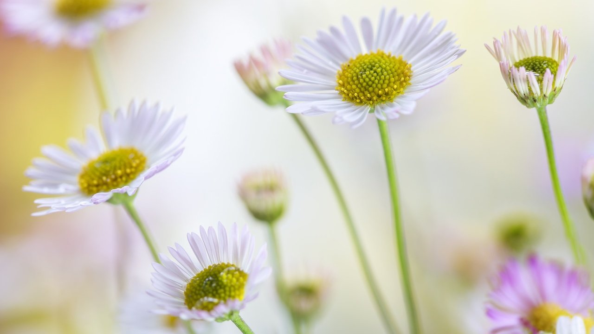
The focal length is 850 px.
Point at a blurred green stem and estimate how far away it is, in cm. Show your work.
Location: (350, 228)
Edge pixels: (288, 102), (395, 332)
Size in the image = √((395 − 288)² + (332 − 102)²) = 254 px
Actual size ≈ 3.1 cm
Depth = focal length × actual size ÷ size in the image = 850 × 3.1 ÷ 254 = 10.4 cm
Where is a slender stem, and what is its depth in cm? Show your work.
Location: (558, 190)
Edge pixels: (539, 108), (579, 264)
Size in the image = √((579 − 539)² + (264 − 108)²) = 161 px
Actual size ≈ 1.7 cm
Depth = focal length × actual size ÷ size in the image = 850 × 1.7 ÷ 161 = 9.0 cm
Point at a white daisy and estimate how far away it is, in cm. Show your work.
Location: (370, 67)
Edge pixels: (279, 89), (459, 46)
Size in the image = √((459 − 279)² + (89 − 46)²) = 185 px
Actual size ≈ 2.1 cm
Depth = focal length × actual size ÷ size in the image = 850 × 2.1 ÷ 185 = 9.6 cm
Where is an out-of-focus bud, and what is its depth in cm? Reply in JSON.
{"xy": [266, 71], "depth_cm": 10.6}
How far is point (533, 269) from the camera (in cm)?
9.6
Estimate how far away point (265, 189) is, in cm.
11.6
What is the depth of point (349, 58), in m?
0.101
